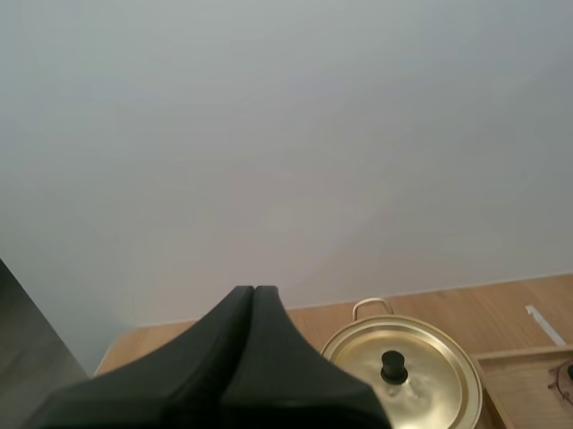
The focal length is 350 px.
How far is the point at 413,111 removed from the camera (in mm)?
437

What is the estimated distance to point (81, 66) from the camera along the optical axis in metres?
0.403

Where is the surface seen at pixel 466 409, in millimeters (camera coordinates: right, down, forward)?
(165, 188, 329)

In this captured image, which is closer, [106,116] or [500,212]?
[106,116]

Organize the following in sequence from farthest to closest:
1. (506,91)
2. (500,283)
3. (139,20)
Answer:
(500,283) > (506,91) > (139,20)

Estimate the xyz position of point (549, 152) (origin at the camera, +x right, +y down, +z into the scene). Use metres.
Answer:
(0.345, -0.083, 0.464)

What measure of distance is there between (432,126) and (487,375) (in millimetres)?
317

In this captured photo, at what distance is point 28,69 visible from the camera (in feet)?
1.323

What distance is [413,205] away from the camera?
0.501 m

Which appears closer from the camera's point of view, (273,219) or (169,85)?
(169,85)

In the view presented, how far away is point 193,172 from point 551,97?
46.8 centimetres

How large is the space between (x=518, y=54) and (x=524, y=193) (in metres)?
0.192

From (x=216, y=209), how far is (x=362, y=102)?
0.247m

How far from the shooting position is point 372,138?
45.4cm

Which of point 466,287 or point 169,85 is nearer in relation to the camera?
point 169,85

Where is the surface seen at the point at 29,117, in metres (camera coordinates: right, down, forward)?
(-0.330, -0.120, 0.431)

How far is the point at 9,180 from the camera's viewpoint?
47.1 cm

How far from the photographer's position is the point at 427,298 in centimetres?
56.6

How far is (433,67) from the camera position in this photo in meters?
0.413

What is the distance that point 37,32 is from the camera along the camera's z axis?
0.385 meters

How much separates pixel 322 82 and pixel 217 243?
277 mm

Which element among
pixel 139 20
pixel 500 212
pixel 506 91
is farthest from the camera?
pixel 500 212

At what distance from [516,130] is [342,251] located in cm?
28.6
